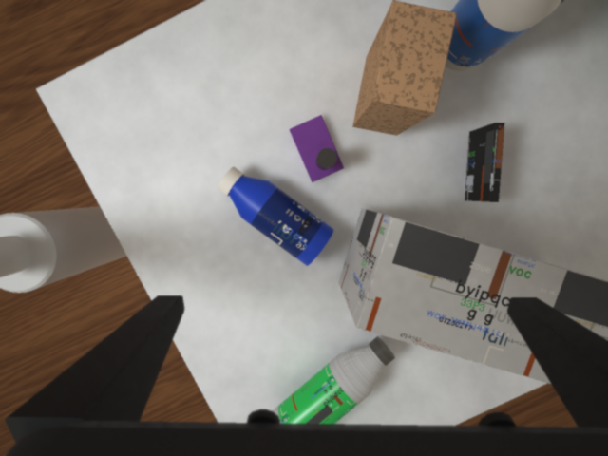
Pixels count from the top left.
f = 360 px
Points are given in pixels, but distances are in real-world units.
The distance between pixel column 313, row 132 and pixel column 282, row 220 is 108 mm.
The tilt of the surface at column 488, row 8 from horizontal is 90°.
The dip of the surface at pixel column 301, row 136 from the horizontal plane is 0°.
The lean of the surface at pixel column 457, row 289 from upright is 90°.
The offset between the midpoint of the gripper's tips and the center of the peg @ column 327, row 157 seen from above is 68 mm.
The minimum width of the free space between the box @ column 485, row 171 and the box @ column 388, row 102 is 80 mm.
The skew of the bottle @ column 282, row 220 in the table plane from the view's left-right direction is 37°.
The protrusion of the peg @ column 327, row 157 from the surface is 43 mm.
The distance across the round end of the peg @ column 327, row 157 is 19 mm.
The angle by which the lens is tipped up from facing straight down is 6°.
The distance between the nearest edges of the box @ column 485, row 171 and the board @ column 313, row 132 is 141 mm.
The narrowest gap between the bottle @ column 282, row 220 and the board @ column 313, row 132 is 29 mm.
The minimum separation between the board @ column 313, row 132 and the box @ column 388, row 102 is 28 mm.
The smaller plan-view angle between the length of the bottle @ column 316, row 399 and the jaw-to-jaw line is 42°.
